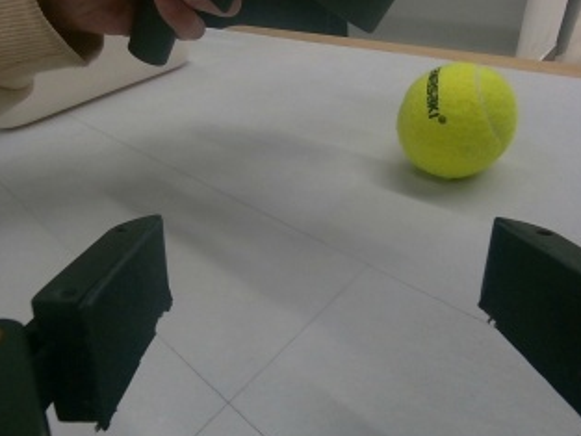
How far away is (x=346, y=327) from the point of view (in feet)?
0.571

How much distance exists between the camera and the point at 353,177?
0.872 feet

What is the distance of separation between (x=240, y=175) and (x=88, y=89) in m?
0.235

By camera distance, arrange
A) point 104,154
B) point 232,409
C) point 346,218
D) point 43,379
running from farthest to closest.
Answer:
point 104,154 → point 346,218 → point 232,409 → point 43,379

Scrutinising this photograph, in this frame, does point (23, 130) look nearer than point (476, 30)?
Yes

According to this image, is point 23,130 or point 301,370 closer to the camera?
point 301,370

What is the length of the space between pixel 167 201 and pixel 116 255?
19.3cm

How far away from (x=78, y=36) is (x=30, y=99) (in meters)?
0.170

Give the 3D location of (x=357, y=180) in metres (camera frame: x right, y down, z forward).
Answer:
(0.043, -0.024, 0.261)

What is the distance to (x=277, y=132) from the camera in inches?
12.85

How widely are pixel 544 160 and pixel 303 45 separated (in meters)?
0.346

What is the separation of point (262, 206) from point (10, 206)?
7.05 inches

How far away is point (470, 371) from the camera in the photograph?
0.153m

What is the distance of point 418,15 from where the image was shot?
5.543 feet

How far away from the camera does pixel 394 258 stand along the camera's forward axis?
20.4cm

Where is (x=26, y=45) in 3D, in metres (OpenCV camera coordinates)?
(-0.143, -0.094, 0.217)

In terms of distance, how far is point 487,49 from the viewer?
1.591 meters

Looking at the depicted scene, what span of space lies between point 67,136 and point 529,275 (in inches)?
15.02

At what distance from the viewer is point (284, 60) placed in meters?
0.475

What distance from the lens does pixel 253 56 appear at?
1.625ft

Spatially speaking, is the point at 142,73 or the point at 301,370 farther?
the point at 142,73

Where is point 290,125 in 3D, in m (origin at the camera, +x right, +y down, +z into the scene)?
(0.000, -0.077, 0.334)

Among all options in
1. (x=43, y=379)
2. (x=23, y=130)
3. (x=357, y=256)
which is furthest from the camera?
(x=23, y=130)
